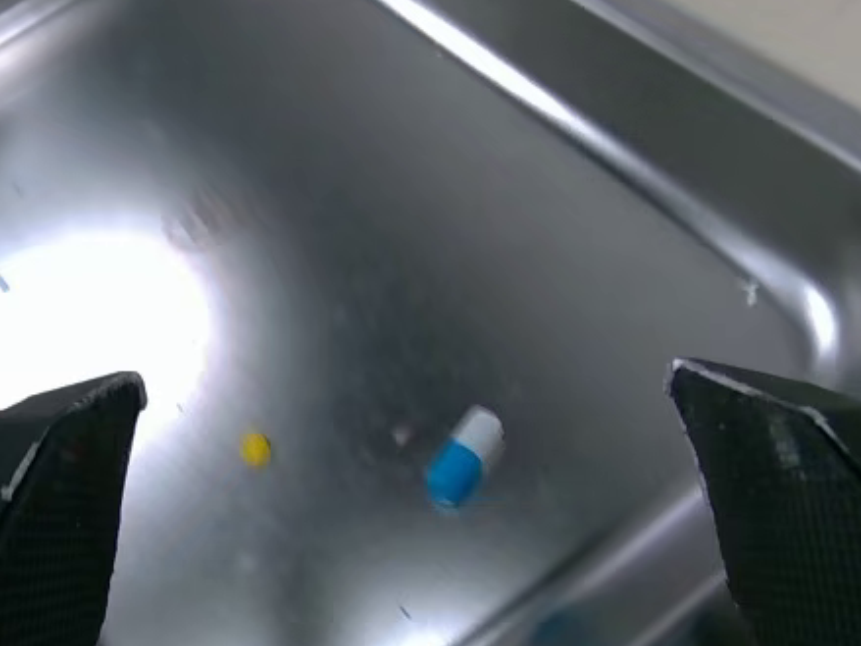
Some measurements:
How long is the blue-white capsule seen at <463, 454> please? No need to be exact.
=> 0.02 m
